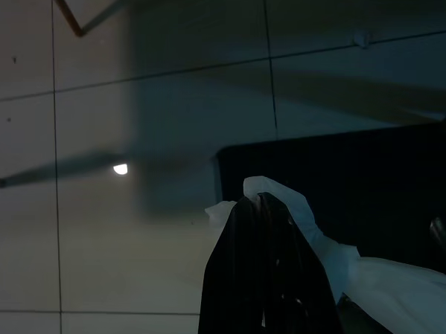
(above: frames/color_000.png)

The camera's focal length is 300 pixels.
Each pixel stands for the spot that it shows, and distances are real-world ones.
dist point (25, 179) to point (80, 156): 18.3 cm
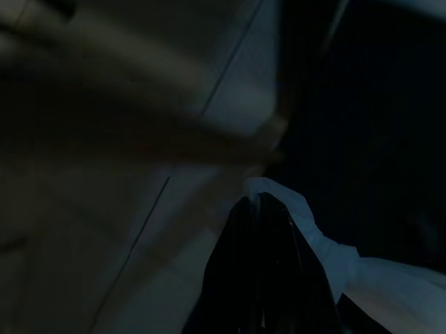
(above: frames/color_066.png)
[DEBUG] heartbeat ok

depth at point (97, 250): 77.7 cm
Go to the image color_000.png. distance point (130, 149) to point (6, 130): 39.2 cm
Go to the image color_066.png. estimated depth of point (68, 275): 78.8 cm
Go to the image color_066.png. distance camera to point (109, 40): 82.4 cm
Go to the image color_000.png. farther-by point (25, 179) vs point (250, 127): 13.8 cm
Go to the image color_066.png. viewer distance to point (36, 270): 80.4 cm
